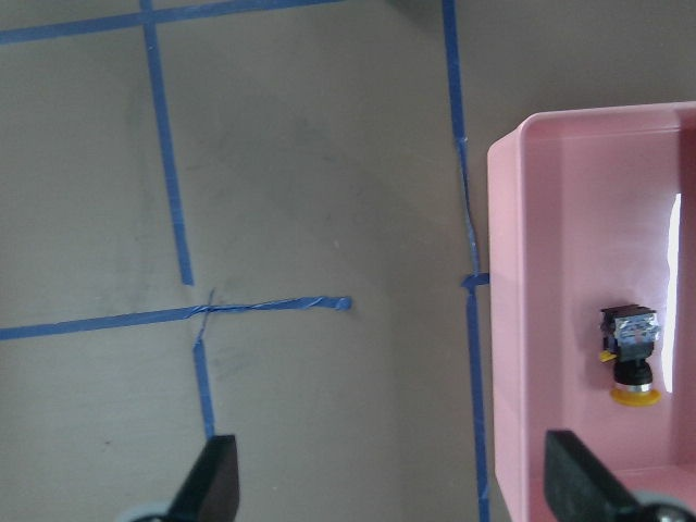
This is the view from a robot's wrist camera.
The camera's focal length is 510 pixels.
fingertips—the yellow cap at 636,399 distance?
33.7 cm
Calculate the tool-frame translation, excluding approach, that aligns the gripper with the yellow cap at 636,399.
21.8 cm to the right and 7.9 cm down
